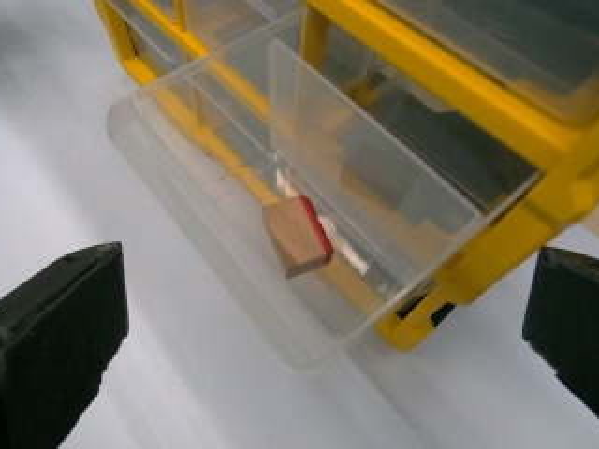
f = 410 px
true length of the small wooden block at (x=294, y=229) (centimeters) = 3.6
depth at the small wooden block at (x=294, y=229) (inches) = 7.8
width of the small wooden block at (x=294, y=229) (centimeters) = 2.5
